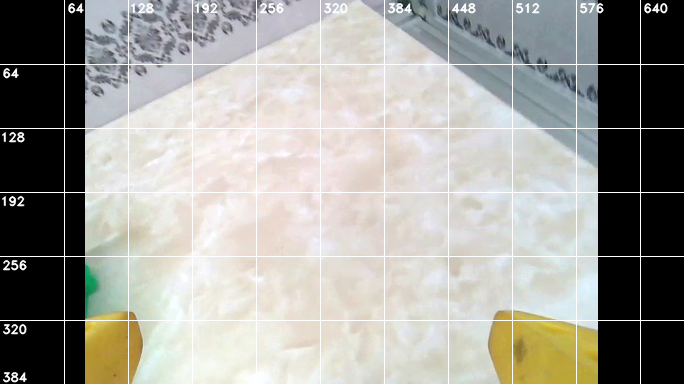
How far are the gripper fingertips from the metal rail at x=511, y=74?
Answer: 33.8 centimetres
